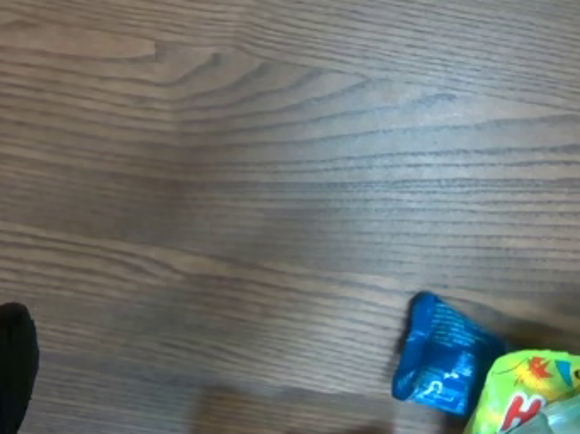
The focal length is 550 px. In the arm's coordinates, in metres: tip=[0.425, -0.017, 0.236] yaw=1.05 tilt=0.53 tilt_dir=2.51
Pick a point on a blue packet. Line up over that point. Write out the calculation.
Blue packet: pixel (451, 351)
Going straight down, the gripper lands at: (293, 225)
Error right in the picture: about 0.090 m
Error up in the picture: about -0.068 m
Picture right, in the arm's axes = (cos(yaw), sin(yaw)) = (cos(1.05), sin(1.05)) = (0.498, 0.867)
Picture up, in the arm's axes = (-sin(yaw), cos(yaw)) = (-0.867, 0.498)
Move = error right * picture right + error up * picture up = 0.090 * (0.498, 0.867) + (-0.068) * (-0.867, 0.498) = (0.104, 0.044) m
Goal = tip + move = (0.425, -0.017) + (0.104, 0.044) = (0.529, 0.027) m
Length of the move = sqrt(0.104^2 + 0.044^2) = 0.113 m
Lined up before moving (within 0.02 m)? 0.113 >= 0.02, so no
